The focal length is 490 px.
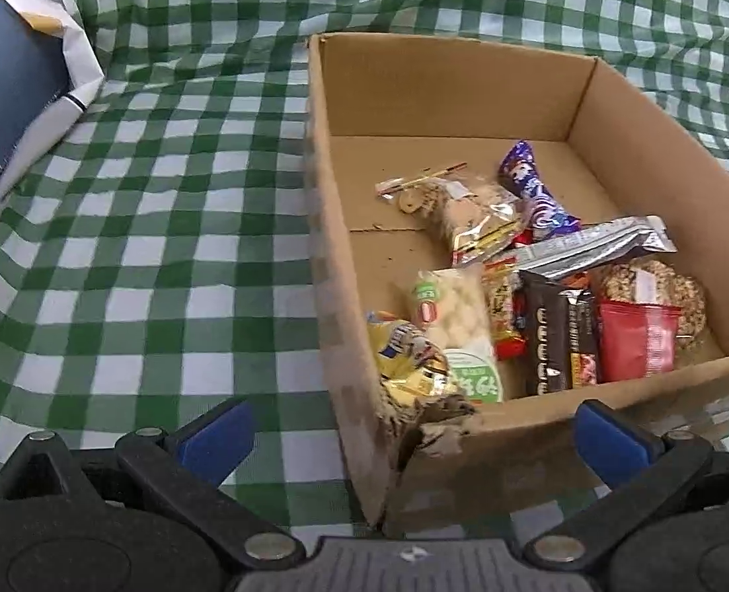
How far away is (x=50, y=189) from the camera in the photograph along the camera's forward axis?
0.402 m

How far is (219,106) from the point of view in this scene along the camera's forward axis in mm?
502

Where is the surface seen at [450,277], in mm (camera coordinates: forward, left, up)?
(288, -51, 11)

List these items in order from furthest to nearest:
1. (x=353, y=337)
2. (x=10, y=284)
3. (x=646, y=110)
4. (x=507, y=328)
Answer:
(x=646, y=110)
(x=10, y=284)
(x=507, y=328)
(x=353, y=337)

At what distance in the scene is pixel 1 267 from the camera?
1.038 ft

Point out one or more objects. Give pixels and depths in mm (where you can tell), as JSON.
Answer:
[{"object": "red pack", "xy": [638, 339], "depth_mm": 255}, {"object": "open cardboard box", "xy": [449, 82], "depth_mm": 412}, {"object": "checked cloth", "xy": [132, 254], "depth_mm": 363}, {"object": "round grain cake", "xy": [661, 287], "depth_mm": 296}, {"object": "clear cookie bag", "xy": [462, 214]}, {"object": "silver pack", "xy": [601, 240], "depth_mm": 304}]

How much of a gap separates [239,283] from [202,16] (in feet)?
1.323

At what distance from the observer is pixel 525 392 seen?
269 millimetres

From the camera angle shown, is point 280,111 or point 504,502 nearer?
point 504,502

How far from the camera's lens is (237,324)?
33.1 centimetres

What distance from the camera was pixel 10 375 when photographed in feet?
0.882

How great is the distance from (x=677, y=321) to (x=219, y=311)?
11.92 inches

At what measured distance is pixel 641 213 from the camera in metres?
0.379

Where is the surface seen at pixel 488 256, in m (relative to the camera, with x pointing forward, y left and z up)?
(0.323, -0.083, 0.027)

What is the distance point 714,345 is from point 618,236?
118 millimetres

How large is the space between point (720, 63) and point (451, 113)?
58.9cm

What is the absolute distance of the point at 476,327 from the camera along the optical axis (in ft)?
0.869

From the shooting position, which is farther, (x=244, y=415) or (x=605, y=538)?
(x=244, y=415)
